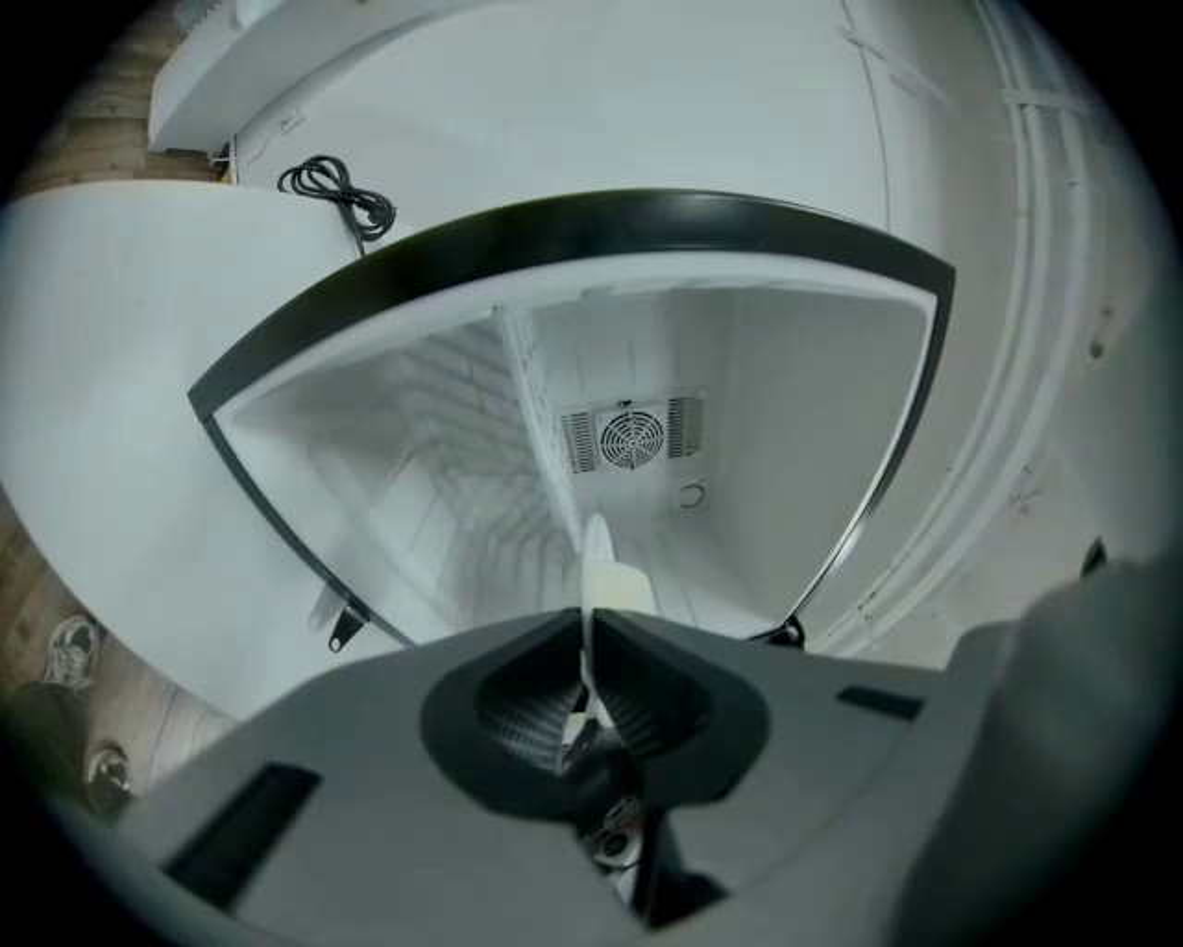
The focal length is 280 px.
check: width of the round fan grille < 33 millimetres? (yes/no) No.
